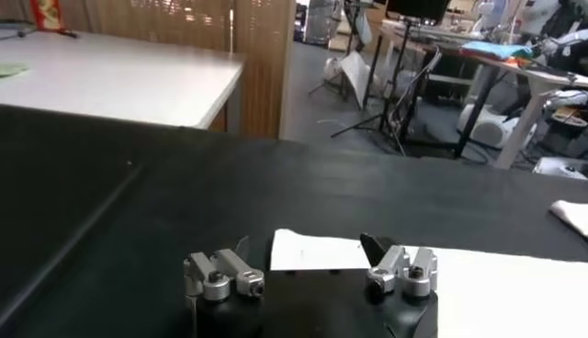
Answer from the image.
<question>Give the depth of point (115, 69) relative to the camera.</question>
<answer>About 66.7 cm</answer>
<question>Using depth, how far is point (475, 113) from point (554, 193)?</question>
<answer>About 199.0 cm</answer>
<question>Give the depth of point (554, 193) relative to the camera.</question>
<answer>About 42.5 cm</answer>
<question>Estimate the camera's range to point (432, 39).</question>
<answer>About 220.8 cm</answer>
